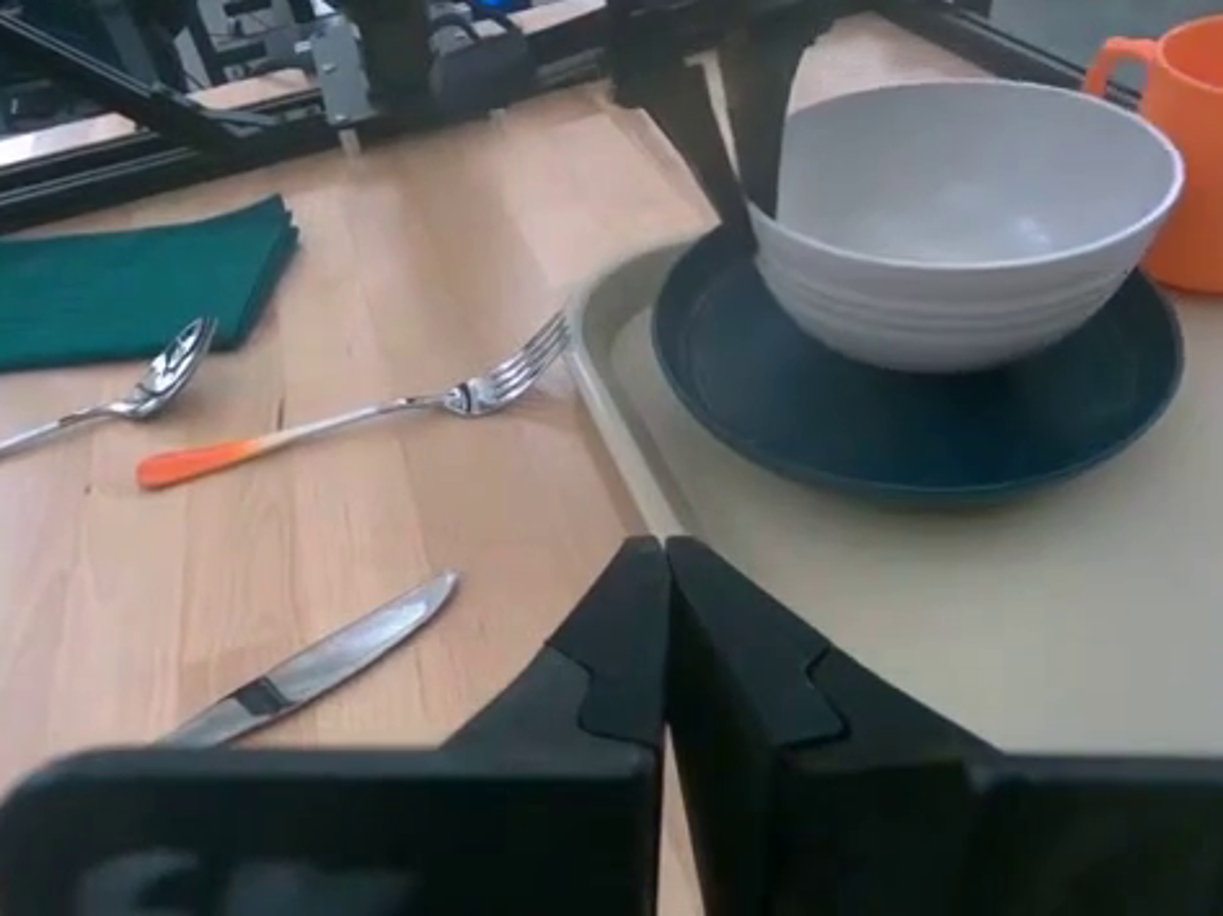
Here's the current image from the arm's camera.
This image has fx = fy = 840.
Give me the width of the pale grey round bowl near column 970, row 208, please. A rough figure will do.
Measured across, the pale grey round bowl near column 970, row 208 comes to 13 cm.
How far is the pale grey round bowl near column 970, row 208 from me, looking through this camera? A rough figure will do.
The estimated depth of the pale grey round bowl near column 970, row 208 from the camera is 35 cm.
